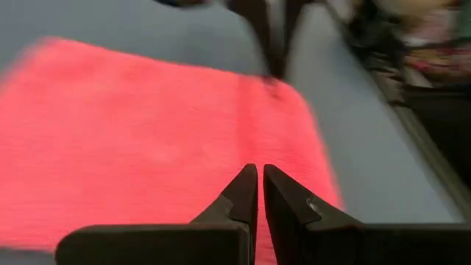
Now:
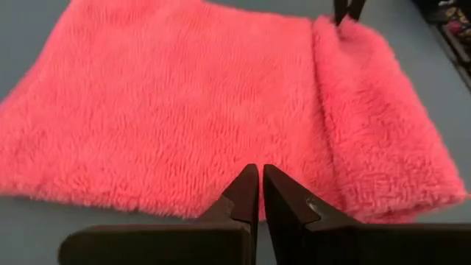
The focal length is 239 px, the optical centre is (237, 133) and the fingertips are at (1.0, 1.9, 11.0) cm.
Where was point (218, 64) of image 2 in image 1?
[160, 115]
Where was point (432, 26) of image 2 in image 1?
[371, 72]
